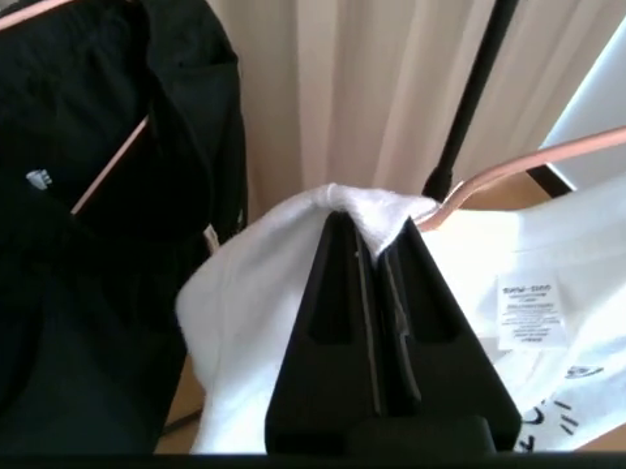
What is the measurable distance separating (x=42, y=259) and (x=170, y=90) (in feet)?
0.526

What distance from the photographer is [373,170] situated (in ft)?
3.739

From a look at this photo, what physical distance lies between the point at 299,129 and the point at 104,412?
0.715 meters

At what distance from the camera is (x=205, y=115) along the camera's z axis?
383 mm

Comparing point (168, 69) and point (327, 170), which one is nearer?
point (168, 69)

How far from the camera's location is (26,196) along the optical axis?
247 millimetres

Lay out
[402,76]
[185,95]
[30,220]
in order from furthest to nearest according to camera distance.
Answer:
[402,76]
[185,95]
[30,220]

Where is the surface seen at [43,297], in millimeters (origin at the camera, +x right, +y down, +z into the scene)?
(-169, 40, 270)

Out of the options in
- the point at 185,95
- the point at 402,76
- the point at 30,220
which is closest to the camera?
the point at 30,220

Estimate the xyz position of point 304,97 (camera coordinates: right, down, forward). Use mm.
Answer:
(-16, -279, 850)

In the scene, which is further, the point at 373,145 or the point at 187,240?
the point at 373,145

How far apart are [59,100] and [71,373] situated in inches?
7.36

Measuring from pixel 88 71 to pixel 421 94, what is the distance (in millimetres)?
804

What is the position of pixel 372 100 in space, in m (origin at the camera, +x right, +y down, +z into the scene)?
(0.133, -0.299, 0.928)

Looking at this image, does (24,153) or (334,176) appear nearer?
(24,153)

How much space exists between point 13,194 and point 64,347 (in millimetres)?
103

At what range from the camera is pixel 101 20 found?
30.8 cm

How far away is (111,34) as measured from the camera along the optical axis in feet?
1.045

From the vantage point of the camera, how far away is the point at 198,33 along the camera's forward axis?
38.4 cm

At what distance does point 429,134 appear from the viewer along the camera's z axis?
110.1 centimetres

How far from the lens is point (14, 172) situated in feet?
0.907

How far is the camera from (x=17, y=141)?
27.5cm

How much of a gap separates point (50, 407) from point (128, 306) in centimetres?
8.1
